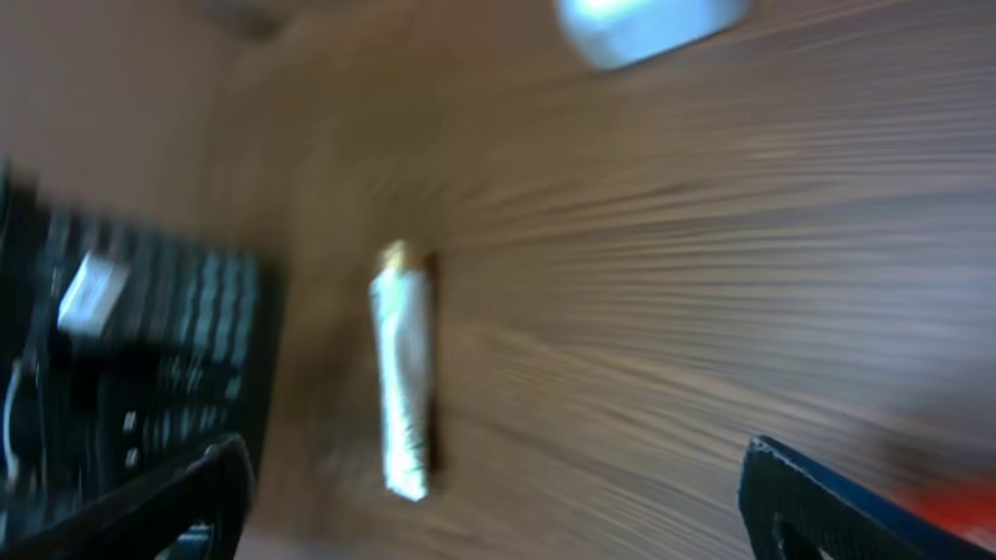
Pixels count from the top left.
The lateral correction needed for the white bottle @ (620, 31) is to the right.
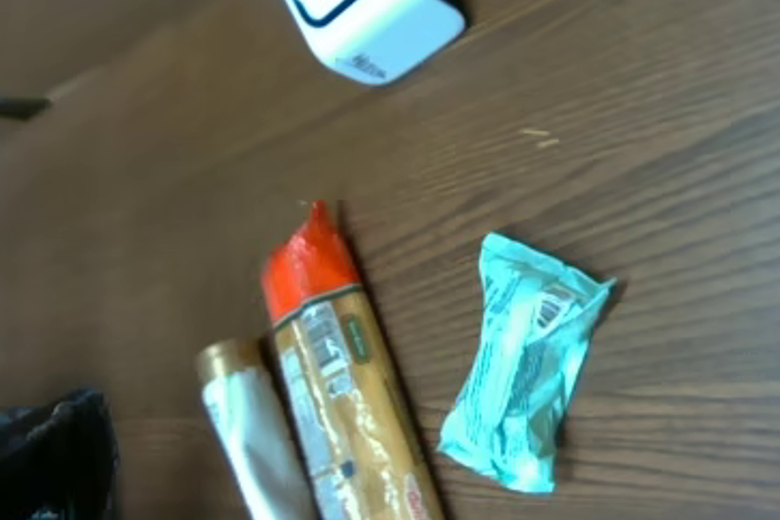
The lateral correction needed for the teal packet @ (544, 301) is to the right.
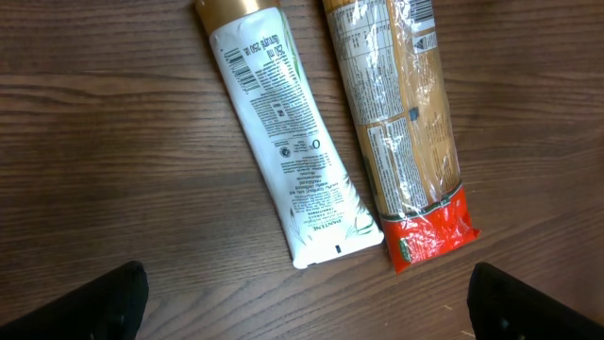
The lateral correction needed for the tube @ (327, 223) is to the right.
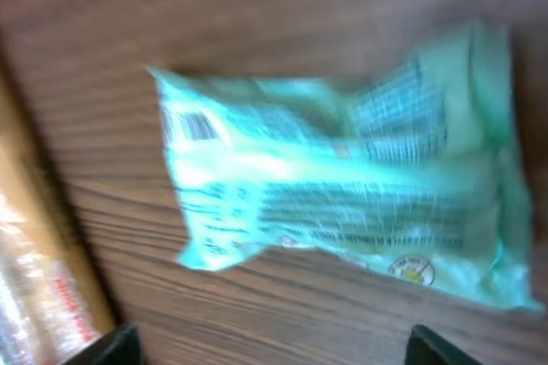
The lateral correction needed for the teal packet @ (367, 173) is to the right.
